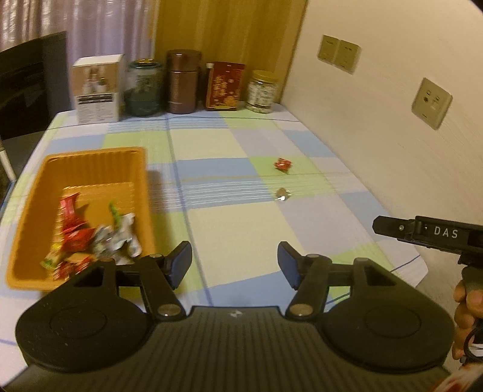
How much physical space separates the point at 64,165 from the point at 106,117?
26.9 cm

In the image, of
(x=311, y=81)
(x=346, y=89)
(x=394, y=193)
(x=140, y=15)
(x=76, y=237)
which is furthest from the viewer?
(x=140, y=15)

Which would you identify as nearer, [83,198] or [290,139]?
[83,198]

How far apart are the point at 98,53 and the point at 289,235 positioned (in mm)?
1577

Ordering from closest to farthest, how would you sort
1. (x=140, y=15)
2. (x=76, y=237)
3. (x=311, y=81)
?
(x=76, y=237) → (x=311, y=81) → (x=140, y=15)

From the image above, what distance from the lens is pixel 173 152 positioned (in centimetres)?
51.2

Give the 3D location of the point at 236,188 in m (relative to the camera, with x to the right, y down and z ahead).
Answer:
(0.003, -0.005, 0.451)

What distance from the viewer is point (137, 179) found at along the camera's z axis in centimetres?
36.5

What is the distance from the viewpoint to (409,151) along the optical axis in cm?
40.6

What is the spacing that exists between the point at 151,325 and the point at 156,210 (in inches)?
13.44

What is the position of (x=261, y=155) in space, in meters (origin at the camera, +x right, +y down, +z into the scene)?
(0.067, -0.090, 0.559)

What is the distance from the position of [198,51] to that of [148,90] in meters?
0.191

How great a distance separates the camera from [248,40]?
0.649 metres

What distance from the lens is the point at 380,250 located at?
382 millimetres

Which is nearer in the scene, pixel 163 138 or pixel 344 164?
pixel 163 138

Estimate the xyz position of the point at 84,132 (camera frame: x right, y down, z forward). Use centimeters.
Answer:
(-41.4, -16.1, 50.5)

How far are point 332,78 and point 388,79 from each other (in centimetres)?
20.8

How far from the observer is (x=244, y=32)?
626 millimetres

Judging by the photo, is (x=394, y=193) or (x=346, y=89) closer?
(x=394, y=193)

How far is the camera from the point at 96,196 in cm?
36.2

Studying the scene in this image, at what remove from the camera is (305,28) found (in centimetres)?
64.1

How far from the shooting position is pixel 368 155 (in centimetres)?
52.5

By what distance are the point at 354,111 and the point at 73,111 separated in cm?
88.5
